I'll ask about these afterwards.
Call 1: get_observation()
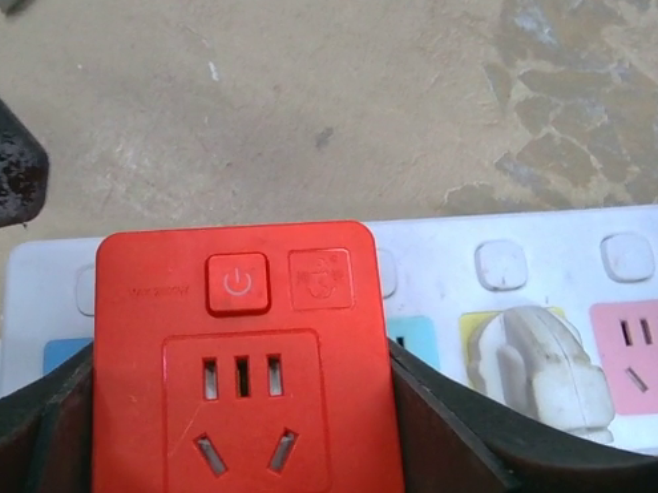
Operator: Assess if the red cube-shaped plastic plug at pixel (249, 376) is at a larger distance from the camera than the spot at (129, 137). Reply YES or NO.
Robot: NO
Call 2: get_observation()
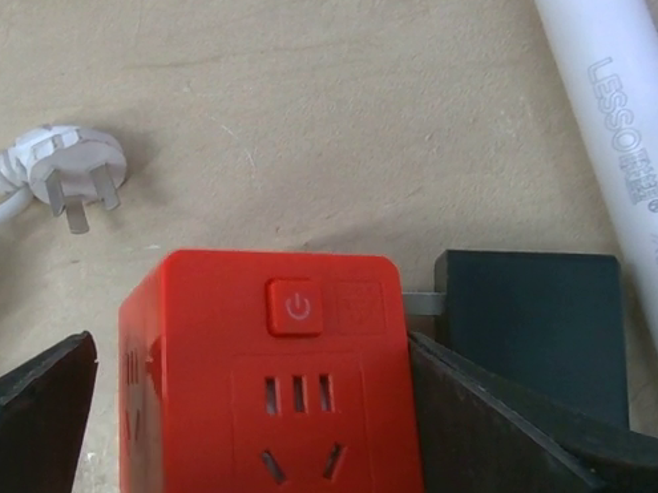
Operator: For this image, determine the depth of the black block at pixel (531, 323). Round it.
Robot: 16 cm
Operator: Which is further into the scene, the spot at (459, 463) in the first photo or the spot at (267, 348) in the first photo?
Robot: The spot at (267, 348) in the first photo
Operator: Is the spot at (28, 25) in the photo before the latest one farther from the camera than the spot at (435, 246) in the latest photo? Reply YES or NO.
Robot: YES
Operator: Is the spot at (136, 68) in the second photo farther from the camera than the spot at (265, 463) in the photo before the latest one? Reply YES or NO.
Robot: YES
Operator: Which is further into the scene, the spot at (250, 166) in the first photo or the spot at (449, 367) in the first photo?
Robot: The spot at (250, 166) in the first photo
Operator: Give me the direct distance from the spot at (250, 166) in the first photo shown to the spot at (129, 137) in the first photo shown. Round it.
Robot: 5 cm
